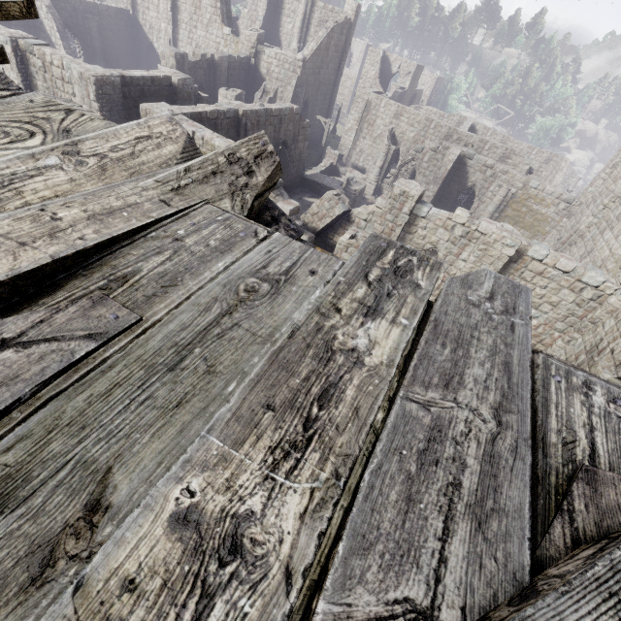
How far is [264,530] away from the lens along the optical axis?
38.9 inches

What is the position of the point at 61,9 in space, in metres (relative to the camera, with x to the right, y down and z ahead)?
(-20.98, -25.39, 26.17)

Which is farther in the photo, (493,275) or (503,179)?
(503,179)

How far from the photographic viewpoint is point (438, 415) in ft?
4.30

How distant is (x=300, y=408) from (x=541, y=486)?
1.01 metres

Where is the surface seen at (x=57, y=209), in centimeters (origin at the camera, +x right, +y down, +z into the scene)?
(-156, -63, 192)

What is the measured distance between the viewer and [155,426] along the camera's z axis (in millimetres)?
1192

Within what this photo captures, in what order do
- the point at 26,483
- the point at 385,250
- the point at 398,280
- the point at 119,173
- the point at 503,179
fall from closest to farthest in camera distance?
1. the point at 26,483
2. the point at 398,280
3. the point at 385,250
4. the point at 119,173
5. the point at 503,179

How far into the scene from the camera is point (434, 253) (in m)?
15.4

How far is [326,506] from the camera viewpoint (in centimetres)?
105

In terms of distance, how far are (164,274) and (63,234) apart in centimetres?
61

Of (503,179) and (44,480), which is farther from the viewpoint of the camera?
(503,179)

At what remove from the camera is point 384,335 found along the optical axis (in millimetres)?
1646

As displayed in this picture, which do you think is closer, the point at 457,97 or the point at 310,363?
the point at 310,363

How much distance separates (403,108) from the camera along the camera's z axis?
2797 centimetres

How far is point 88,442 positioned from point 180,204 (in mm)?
1690

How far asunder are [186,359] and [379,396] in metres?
0.89

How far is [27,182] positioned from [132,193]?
27.5 inches

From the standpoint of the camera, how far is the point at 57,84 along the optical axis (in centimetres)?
1456

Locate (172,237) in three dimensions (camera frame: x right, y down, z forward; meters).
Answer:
(-0.90, -0.48, 2.02)

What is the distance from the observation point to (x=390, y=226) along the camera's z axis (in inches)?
598

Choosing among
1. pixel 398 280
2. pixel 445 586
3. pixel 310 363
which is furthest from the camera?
pixel 398 280

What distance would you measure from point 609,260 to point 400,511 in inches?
783
